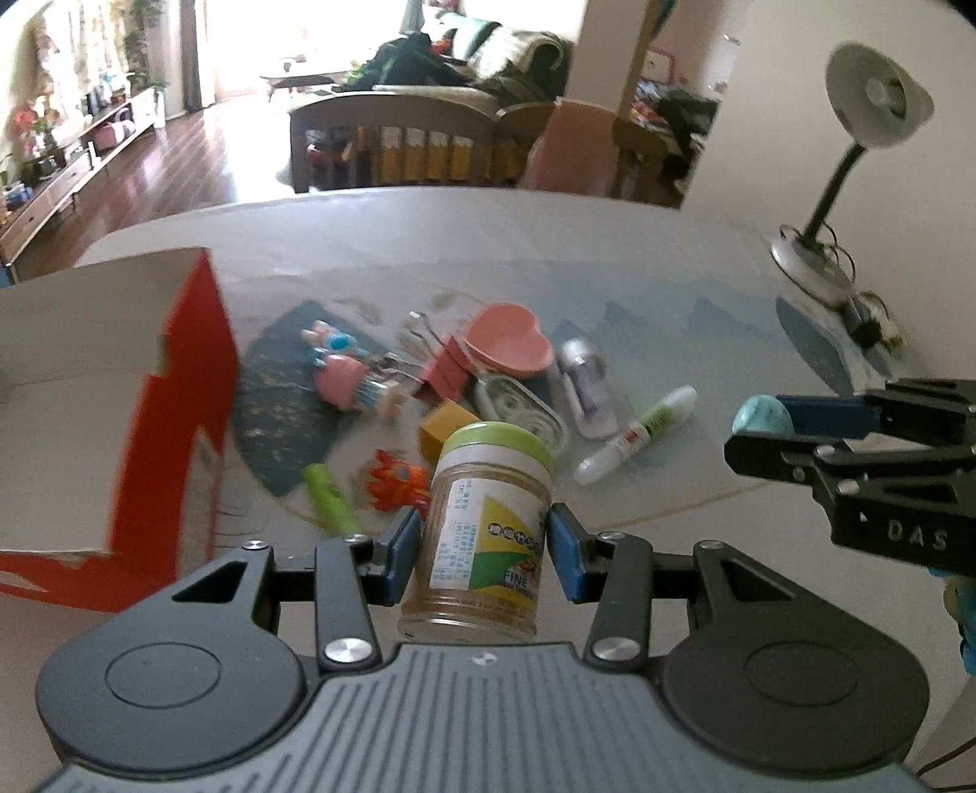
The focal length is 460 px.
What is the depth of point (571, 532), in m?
0.121
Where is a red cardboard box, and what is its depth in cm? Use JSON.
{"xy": [120, 356], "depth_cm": 29.5}
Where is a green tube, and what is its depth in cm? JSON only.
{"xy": [333, 510], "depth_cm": 25.1}
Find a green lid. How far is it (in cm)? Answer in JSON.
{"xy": [496, 433], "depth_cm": 15.7}
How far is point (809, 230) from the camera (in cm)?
59.9
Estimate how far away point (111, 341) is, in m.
0.282
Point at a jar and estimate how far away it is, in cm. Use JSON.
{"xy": [479, 563], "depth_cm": 12.6}
